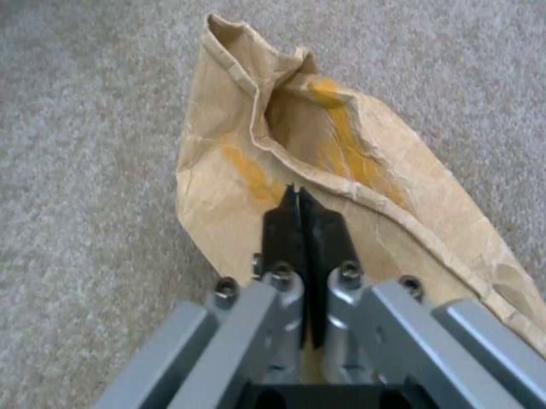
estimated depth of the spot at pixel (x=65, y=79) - 223 mm.
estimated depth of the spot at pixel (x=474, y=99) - 222 mm.
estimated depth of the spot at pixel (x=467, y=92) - 225 mm.
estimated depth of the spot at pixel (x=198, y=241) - 159 mm.
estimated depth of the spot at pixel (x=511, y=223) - 185 mm.
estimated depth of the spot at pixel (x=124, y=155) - 199 mm.
